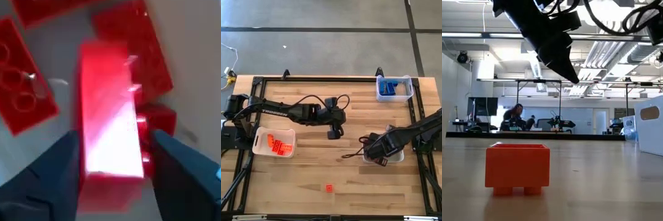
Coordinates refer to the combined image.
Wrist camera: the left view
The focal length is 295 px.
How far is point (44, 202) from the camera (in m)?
0.059
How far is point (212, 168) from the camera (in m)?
0.075
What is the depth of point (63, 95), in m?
0.205
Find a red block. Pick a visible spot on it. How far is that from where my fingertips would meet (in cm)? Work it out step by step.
Where the fingertips would meet: at (117, 142), depth ~ 10.9 cm
Red block: at (110, 124), depth ~ 10.5 cm
Ahead = object depth - fingertip depth = 10.5 - 10.9 = -0.4 cm
Right of the fingertips ~ -0.3 cm
Down from the fingertips ~ -0.7 cm
Total distance = sqrt(ahead**2 + right**2 + down**2) = sqrt((-0.4)**2 + (-0.3)**2 + (-0.7)**2) = 0.9 cm
